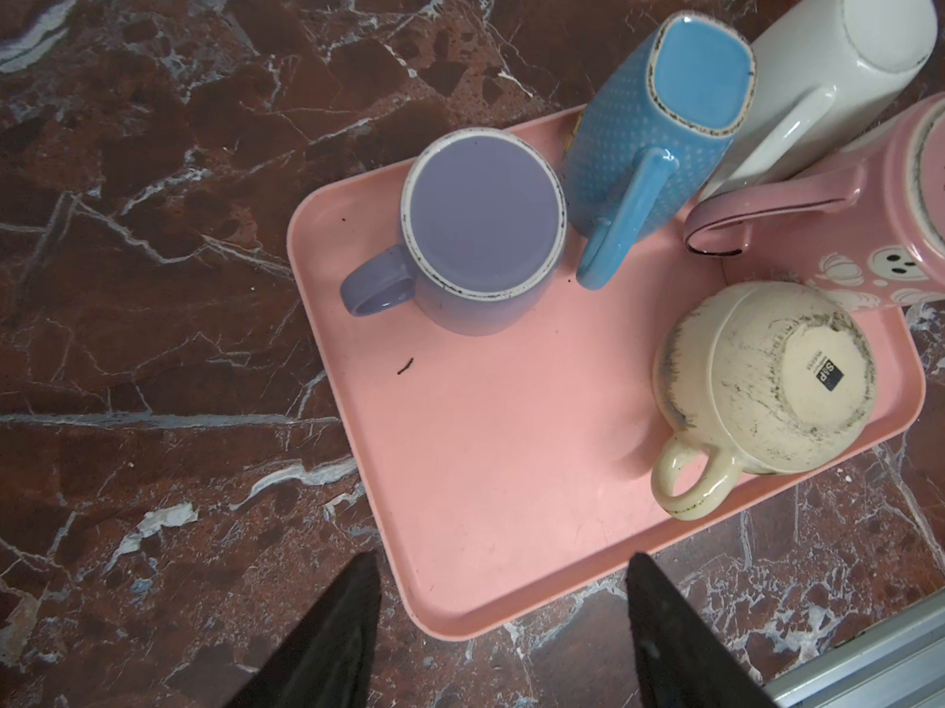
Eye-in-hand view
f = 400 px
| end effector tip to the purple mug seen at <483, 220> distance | 13.4 cm |
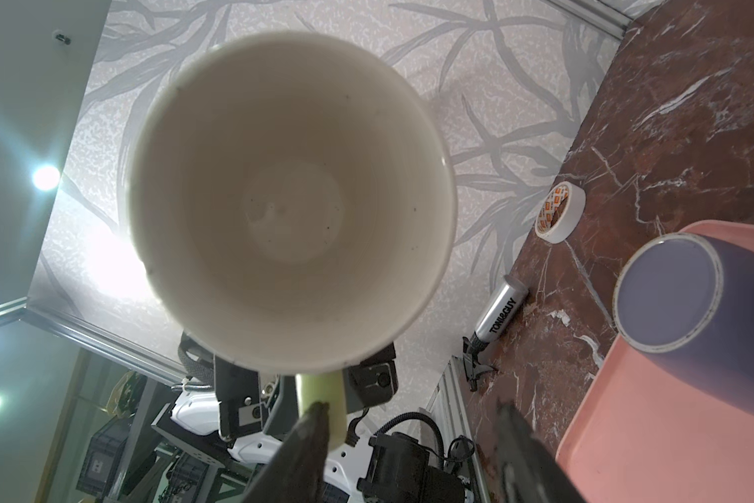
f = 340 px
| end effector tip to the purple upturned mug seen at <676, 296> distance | 19.0 cm |
